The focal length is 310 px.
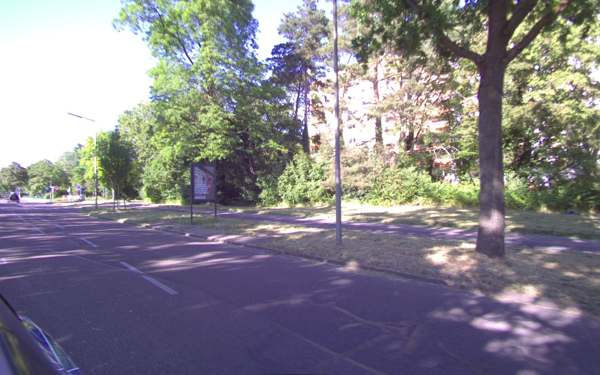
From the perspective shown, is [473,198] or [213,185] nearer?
[213,185]

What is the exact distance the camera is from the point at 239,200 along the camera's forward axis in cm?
3023

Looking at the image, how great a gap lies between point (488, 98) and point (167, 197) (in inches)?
1439

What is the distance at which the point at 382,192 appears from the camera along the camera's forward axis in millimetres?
21391

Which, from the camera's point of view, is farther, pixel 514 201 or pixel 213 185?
pixel 514 201

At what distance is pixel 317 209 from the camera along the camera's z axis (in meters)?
22.3

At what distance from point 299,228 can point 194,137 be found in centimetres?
2109

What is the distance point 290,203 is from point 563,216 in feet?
58.1

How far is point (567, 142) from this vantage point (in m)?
17.8

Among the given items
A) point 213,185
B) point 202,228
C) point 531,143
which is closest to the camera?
point 202,228

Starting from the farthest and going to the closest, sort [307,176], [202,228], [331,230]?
1. [307,176]
2. [202,228]
3. [331,230]

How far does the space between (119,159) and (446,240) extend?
2438 centimetres

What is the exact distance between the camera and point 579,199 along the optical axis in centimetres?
1809

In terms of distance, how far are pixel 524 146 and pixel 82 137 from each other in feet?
192

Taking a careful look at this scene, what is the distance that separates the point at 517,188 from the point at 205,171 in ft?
69.6

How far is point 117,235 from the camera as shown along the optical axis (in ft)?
39.4

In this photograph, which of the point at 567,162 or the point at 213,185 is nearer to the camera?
the point at 213,185

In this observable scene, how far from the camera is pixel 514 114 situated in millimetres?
17846

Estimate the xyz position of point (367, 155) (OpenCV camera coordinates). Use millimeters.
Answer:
(5671, -2328, 24437)

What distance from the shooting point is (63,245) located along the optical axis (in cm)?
916

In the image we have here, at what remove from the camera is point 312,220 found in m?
16.2

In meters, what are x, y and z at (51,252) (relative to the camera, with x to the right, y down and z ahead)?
(-6.17, 1.62, 7.88)

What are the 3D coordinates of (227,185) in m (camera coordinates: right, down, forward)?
(-7.49, -0.09, 34.62)
